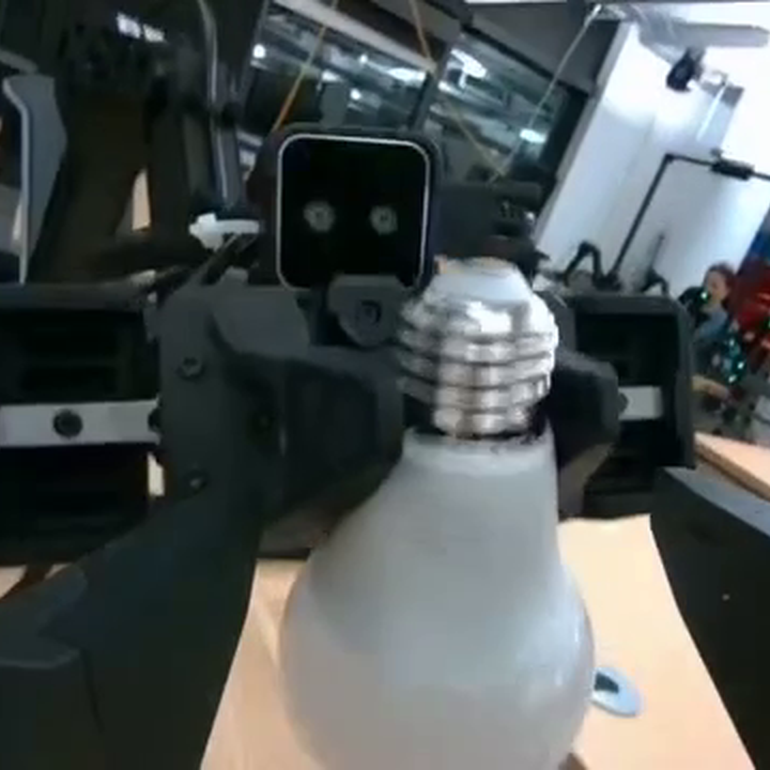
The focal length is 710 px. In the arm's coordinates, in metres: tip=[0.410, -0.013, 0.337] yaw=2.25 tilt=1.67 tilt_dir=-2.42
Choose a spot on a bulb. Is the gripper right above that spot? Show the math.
Bulb: pixel (435, 599)
Where the gripper would land: (475, 502)
Gap right in the picture ~ 0.000 m
Gap up in the picture ~ 0.000 m
Picture right, in the arm's axes = (cos(yaw), sin(yaw)) = (cos(2.25), sin(2.25)) = (-0.628, 0.778)
Picture up, in the arm's axes = (-sin(yaw), cos(yaw)) = (-0.778, -0.628)
Move = gap right * picture right + gap up * picture up = 0.000 * (-0.628, 0.778) + 0.000 * (-0.778, -0.628) = (0.000, 0.000) m
Goal = tip + move = (0.410, -0.013) + (0.000, 0.000) = (0.410, -0.013) m
Length of the move = sqrt(0.000**2 + 0.000**2) = 0.000 m
Lined up (within 0.02 m)? 0.000 < 0.02, so yes
